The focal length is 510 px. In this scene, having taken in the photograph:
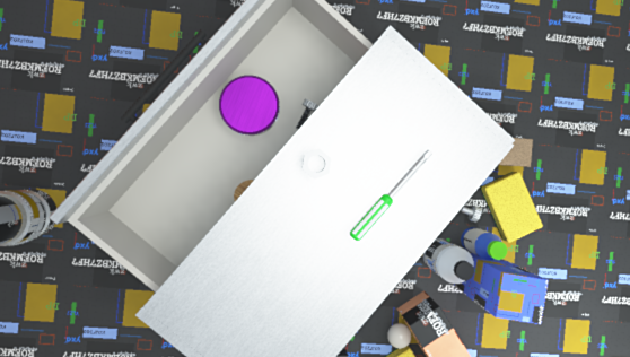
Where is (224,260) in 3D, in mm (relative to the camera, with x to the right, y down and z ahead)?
(-106, 97, 610)

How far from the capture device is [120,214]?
75.1cm

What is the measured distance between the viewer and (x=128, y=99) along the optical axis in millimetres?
911

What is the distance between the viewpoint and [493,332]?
96.0 cm

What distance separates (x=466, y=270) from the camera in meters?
0.81

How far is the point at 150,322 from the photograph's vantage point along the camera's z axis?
0.61 metres

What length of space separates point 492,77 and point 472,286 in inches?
15.36

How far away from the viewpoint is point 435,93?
616mm

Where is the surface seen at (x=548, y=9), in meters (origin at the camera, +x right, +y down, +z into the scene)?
(0.447, -0.323, 0.943)

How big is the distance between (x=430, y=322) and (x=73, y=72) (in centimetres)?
74.7

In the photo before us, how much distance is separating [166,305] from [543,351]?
0.73 meters

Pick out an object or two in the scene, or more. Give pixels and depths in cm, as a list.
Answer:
- screwdriver [385, 201]: 60.0 cm

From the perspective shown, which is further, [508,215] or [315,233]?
[508,215]

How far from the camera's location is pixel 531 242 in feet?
3.14

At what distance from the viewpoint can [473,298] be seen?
0.85m

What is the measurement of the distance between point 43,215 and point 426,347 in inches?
26.38
